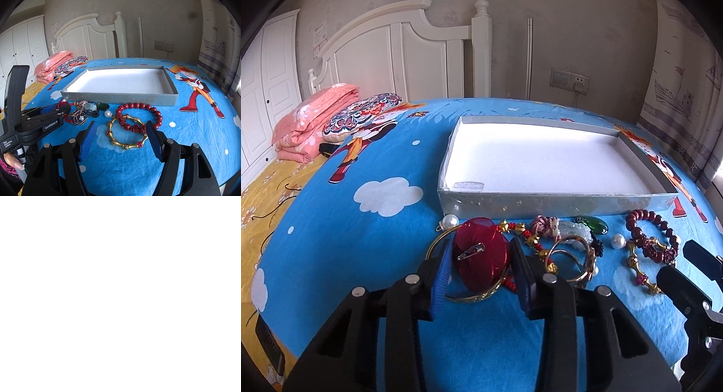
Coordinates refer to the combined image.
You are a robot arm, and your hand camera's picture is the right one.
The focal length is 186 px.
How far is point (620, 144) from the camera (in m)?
0.261
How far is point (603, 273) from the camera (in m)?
0.116
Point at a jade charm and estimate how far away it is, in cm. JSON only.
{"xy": [575, 231], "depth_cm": 13.3}
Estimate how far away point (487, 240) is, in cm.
11.2
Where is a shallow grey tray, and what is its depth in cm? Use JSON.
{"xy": [542, 202], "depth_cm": 14.3}
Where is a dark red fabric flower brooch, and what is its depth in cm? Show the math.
Location: (482, 257)
Edge pixels: (456, 270), (504, 235)
Span in pixels = sqrt((504 - 456)^2 + (270 - 235)^2) = 59 px
Physical span: about 3.7 cm
Distance = focal length * physical span / span in pixels = 186 * 3.7 / 59 = 11.7 cm
